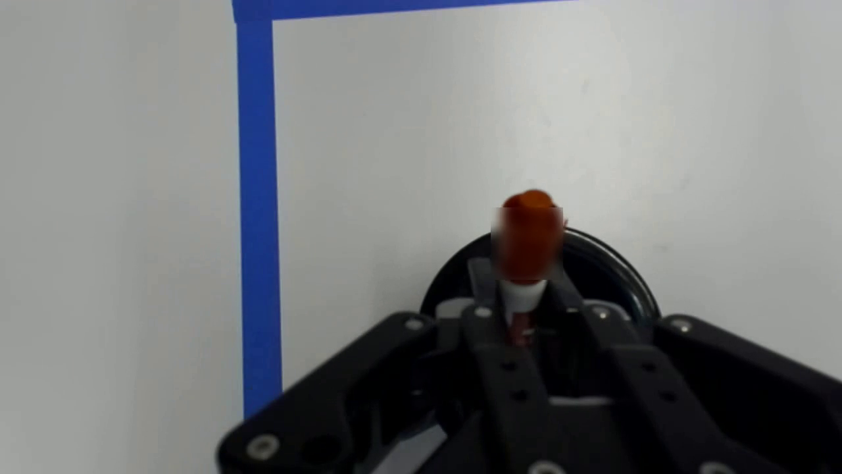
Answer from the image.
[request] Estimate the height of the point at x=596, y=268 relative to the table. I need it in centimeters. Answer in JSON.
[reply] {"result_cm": 8.8}
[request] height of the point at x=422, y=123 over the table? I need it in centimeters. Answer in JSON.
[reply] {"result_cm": 0.0}
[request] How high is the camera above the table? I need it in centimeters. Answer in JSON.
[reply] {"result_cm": 29.5}
